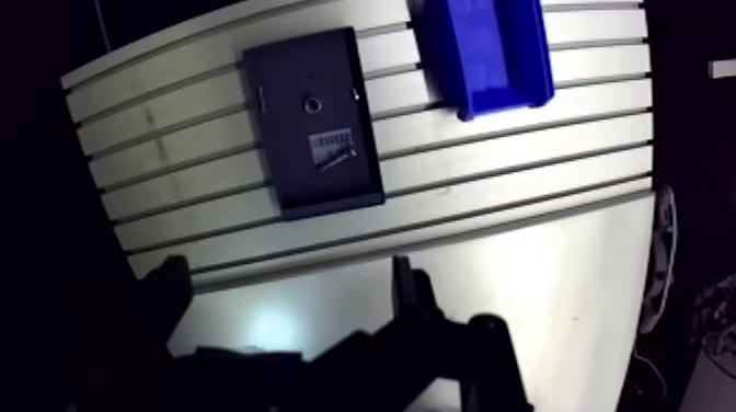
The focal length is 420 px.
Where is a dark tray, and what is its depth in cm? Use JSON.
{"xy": [305, 86], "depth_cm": 46.3}
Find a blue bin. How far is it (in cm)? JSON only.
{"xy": [481, 34], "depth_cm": 44.9}
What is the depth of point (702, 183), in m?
1.47
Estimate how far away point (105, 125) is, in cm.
47.2
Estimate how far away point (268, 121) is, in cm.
47.7
